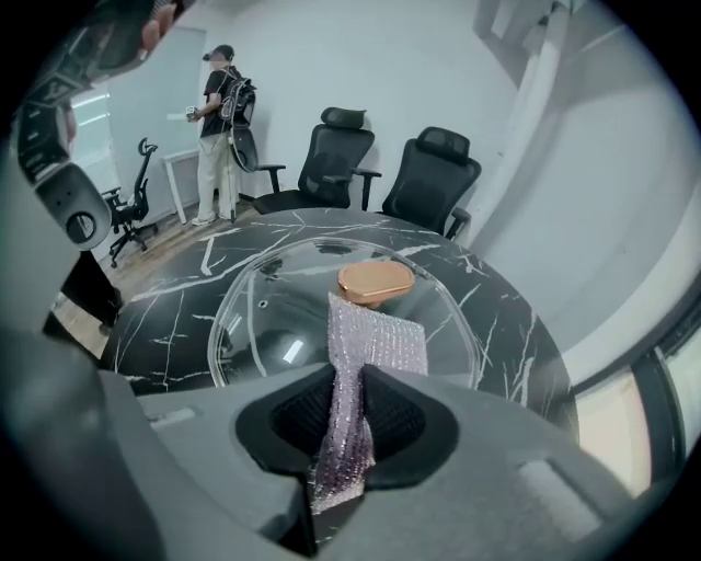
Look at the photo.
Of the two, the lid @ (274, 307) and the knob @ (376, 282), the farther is the lid.
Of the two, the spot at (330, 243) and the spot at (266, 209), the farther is the spot at (266, 209).
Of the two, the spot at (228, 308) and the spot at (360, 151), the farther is the spot at (360, 151).
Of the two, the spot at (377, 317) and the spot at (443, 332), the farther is the spot at (443, 332).
